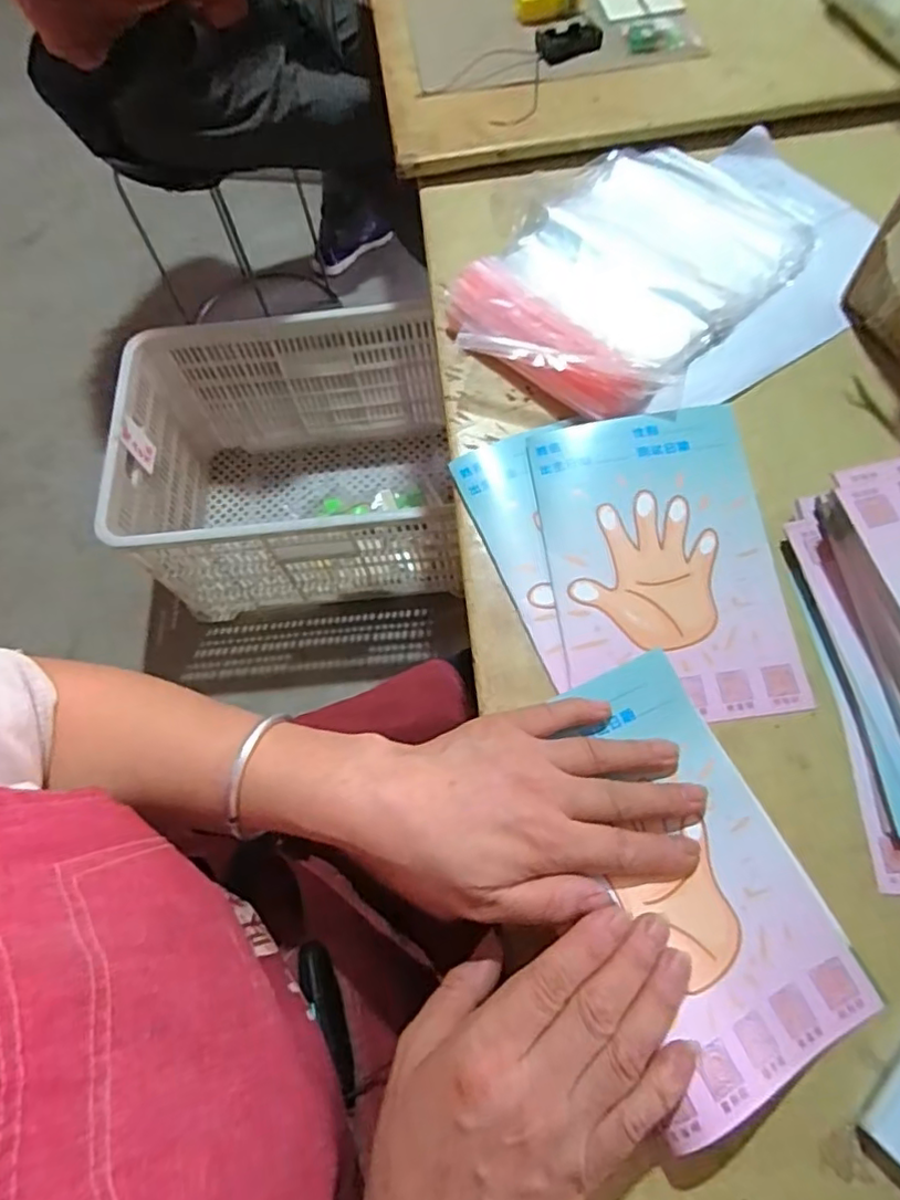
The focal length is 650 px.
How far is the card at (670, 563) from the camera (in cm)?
42.0
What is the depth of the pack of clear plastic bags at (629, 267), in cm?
50.2
